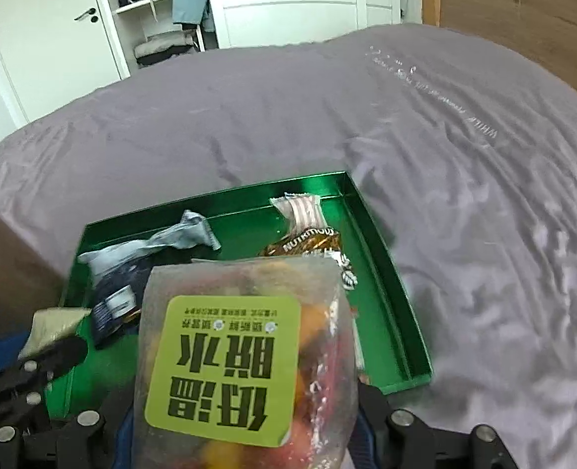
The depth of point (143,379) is 7 centimetres.
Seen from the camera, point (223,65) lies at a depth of 75 centimetres.
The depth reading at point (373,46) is 78 centimetres.
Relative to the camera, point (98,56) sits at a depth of 147 centimetres.
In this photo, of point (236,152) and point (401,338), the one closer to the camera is point (401,338).
